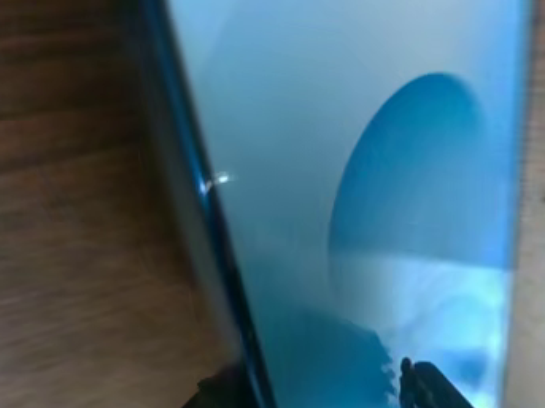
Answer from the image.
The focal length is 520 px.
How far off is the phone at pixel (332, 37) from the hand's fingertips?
6.2 centimeters.
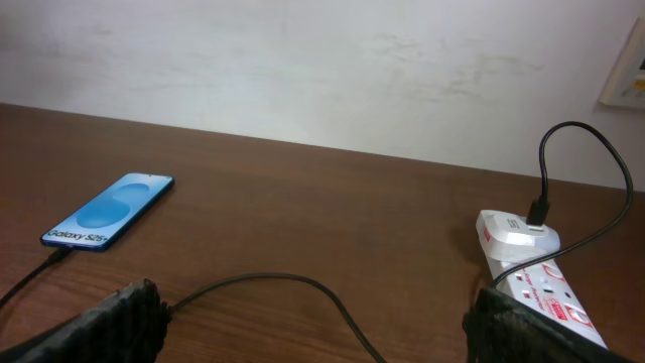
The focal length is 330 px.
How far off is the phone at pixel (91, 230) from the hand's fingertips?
36.9 centimeters.
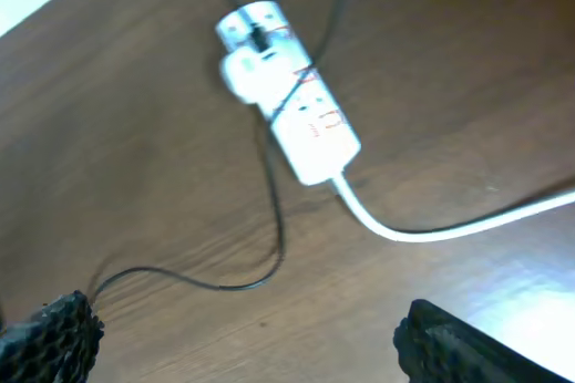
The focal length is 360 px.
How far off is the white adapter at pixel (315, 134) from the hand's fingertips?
28.4 centimeters.
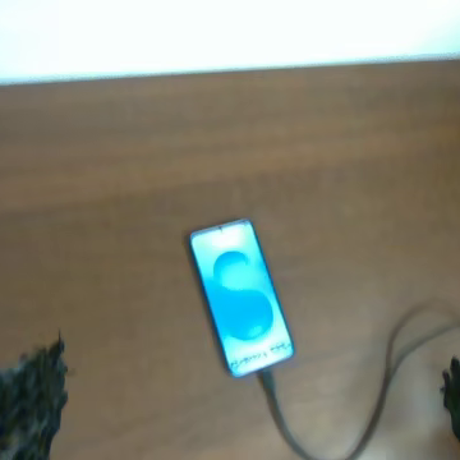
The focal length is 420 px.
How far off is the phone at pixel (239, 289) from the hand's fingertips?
36.0 centimeters.
